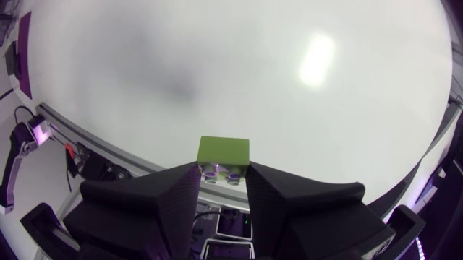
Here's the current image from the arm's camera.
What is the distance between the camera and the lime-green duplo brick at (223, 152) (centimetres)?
10.2 centimetres from the camera.
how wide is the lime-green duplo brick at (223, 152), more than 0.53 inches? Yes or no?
yes
